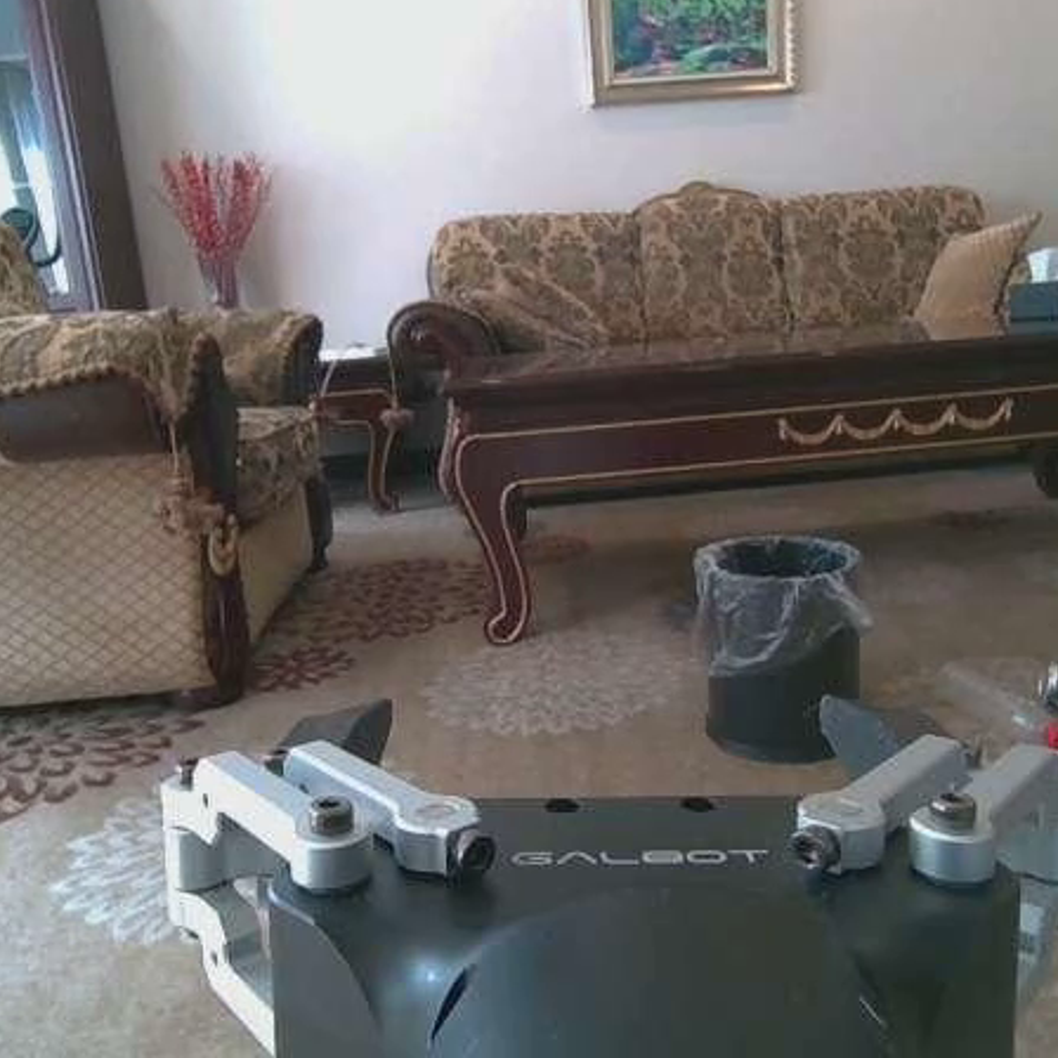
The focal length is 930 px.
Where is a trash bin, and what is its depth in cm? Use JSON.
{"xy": [785, 619], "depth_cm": 120.2}
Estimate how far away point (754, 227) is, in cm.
337.9
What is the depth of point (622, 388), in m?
1.676
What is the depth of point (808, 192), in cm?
362.8
